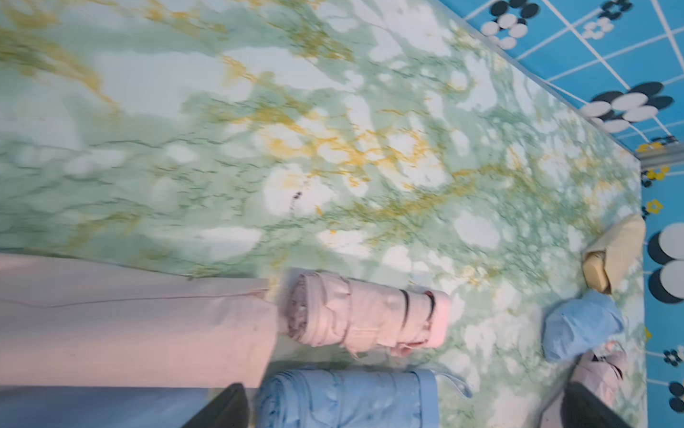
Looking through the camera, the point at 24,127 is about 0.223m away.
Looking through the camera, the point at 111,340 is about 0.201m away.
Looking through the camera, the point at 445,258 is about 0.357m away.
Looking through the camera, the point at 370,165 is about 0.324m away.
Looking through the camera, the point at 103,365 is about 0.200m away.
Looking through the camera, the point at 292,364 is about 0.276m away.
